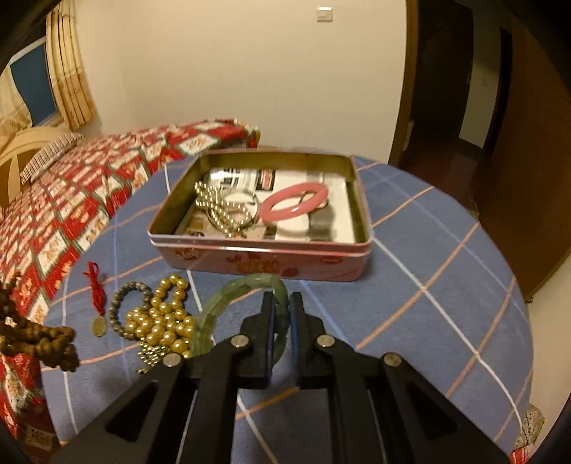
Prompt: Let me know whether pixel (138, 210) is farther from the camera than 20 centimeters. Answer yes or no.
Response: Yes.

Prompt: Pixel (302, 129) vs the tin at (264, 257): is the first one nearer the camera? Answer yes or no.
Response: No.

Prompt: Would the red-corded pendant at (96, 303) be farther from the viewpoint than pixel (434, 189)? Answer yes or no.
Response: No.

